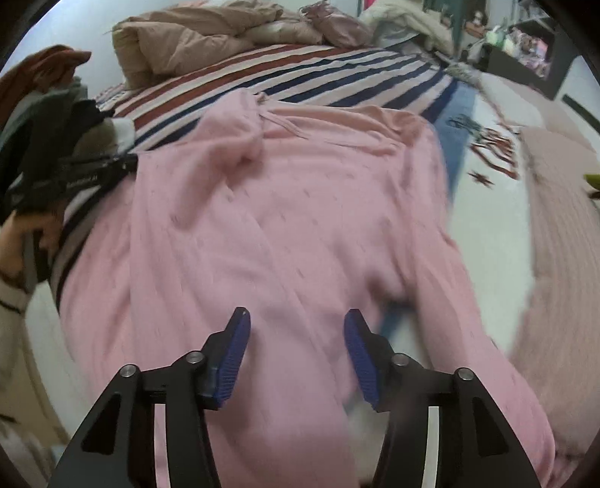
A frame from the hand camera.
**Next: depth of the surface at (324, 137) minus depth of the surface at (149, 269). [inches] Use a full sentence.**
Seen from the camera, the surface at (324, 137) lies further off than the surface at (149, 269) by about 4.4 inches.

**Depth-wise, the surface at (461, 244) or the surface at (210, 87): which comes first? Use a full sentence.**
Comparing the surface at (461, 244) and the surface at (210, 87), the smaller distance from the camera belongs to the surface at (461, 244).

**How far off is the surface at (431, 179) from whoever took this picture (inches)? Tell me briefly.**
The scene depth at the surface at (431, 179) is 6.7 inches.

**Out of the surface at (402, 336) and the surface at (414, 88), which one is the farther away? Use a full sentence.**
Out of the surface at (402, 336) and the surface at (414, 88), the one further from the camera is the surface at (414, 88).

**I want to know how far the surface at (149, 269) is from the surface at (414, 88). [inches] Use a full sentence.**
A string stretched from the surface at (149, 269) to the surface at (414, 88) would measure 25.0 inches.

